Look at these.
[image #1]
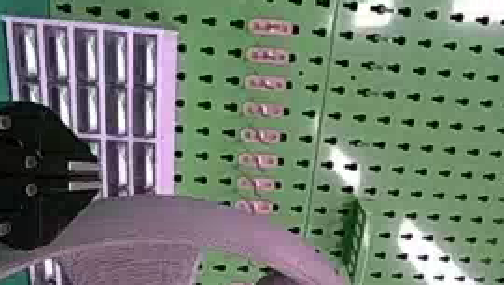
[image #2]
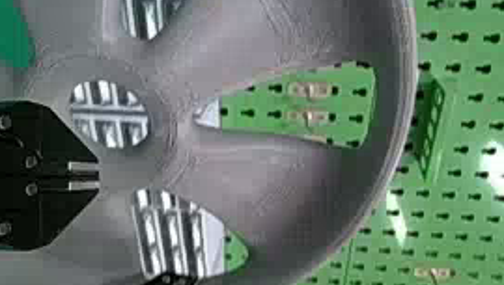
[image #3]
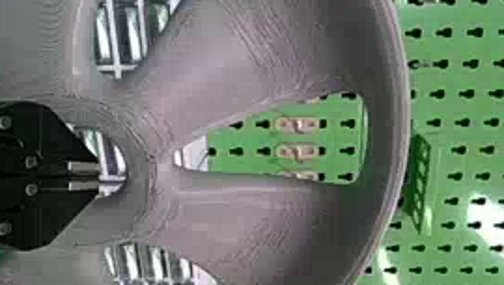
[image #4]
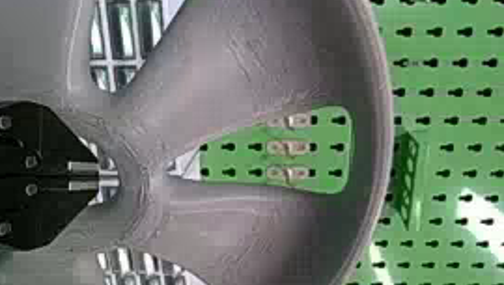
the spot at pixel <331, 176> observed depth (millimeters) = 748
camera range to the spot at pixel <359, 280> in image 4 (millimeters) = 807
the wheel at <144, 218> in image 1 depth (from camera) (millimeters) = 204
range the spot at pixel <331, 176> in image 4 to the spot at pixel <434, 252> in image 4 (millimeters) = 267
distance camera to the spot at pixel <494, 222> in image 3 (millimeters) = 737
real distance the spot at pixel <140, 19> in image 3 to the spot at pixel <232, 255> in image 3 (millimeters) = 401
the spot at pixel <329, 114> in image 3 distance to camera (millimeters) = 709
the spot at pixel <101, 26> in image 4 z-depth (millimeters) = 550
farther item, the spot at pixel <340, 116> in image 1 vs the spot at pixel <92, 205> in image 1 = spot at pixel <340, 116> in image 1
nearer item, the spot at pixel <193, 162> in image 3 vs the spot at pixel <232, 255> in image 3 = spot at pixel <232, 255> in image 3
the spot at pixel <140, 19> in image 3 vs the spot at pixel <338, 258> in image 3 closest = spot at pixel <338, 258> in image 3
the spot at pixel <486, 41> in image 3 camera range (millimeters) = 661
